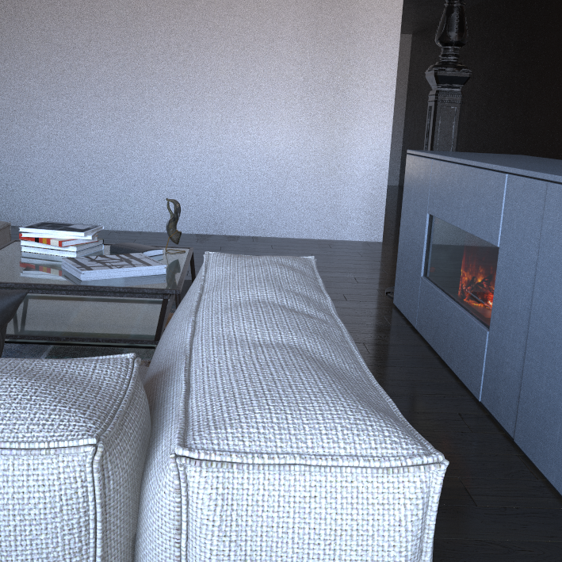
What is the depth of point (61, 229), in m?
2.77
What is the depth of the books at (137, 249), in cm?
281.8
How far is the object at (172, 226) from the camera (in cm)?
286.2
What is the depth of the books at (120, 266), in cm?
247.6
